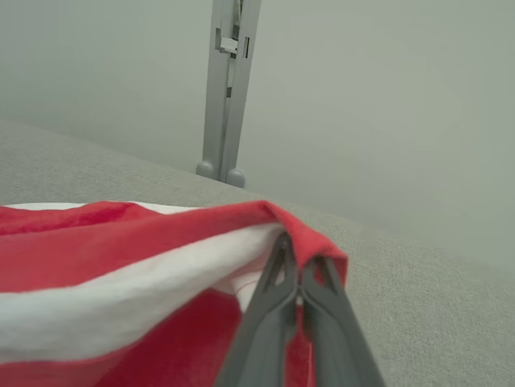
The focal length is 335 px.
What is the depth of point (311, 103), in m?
0.633
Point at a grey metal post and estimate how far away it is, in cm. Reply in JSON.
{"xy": [225, 74], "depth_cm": 63.3}
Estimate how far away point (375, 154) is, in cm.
66.5
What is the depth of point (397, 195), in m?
0.702
